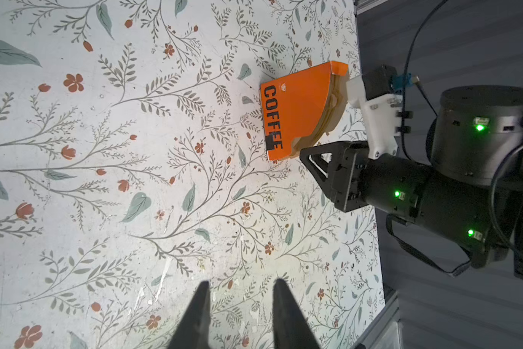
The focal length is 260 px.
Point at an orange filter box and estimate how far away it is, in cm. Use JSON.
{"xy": [305, 98], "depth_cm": 33.5}
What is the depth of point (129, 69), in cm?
27.1
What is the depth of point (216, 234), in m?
0.328
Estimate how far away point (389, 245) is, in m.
0.689
